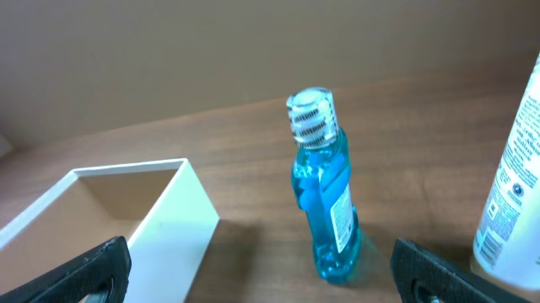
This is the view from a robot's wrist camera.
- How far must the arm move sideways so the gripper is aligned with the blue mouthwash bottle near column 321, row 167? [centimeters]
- Right by 3.6 centimeters.
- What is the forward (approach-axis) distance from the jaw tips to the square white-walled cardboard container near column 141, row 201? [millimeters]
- 232 millimeters.
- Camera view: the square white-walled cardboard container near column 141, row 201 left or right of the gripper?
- Left.
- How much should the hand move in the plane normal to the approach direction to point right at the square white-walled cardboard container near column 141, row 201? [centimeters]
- Left by 17.1 centimeters / down by 14.3 centimeters.
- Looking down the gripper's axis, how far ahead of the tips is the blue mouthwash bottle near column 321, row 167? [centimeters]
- 9.1 centimeters.
